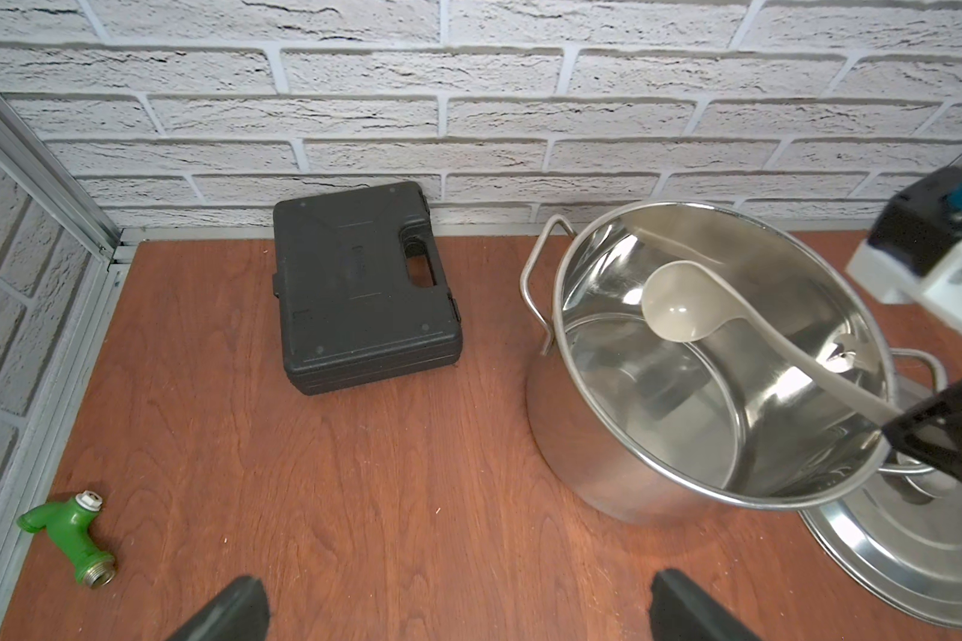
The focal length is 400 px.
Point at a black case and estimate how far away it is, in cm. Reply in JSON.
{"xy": [361, 285], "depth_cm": 44.7}
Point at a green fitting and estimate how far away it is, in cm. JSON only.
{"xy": [70, 533], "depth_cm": 36.4}
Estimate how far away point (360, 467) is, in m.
0.425
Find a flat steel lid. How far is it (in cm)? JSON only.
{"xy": [923, 565], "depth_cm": 40.0}
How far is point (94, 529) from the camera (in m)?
0.390
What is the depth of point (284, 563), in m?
0.385
